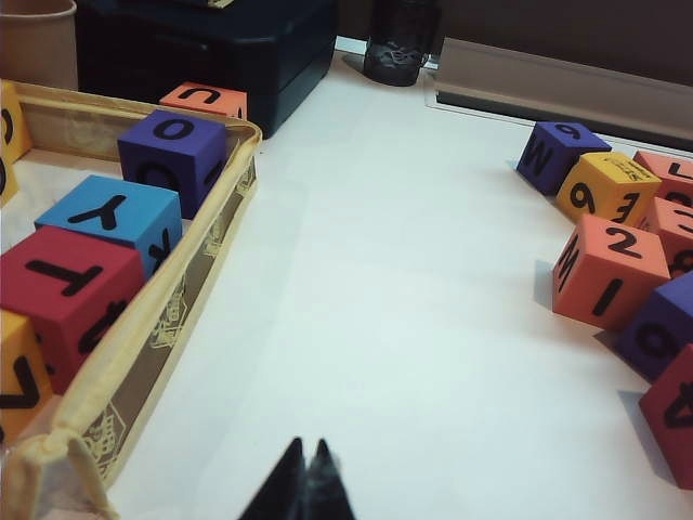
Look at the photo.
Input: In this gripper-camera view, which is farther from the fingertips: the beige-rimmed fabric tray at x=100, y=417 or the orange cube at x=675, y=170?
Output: the orange cube
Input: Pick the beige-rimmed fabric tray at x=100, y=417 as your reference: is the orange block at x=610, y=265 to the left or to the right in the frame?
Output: right
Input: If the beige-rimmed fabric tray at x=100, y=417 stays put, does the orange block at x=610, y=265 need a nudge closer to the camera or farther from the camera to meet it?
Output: closer
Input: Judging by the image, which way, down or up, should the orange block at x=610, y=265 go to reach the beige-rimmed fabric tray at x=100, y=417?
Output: down
